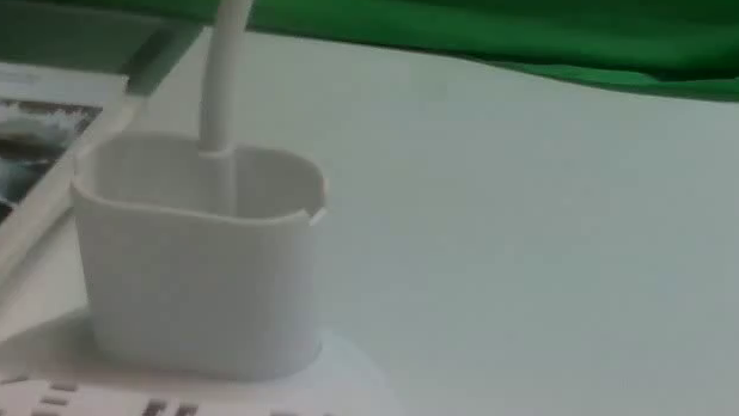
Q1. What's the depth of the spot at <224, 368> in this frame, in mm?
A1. About 329 mm from the camera.

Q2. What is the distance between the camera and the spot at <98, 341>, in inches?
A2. The camera is 13.3 in from the spot at <98, 341>.

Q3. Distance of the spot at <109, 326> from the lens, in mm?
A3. It's 331 mm away.

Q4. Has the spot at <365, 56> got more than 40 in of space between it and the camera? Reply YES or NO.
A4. NO

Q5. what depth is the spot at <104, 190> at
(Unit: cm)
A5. Estimated at 32.5 cm.

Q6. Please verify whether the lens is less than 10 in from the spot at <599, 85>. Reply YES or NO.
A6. NO

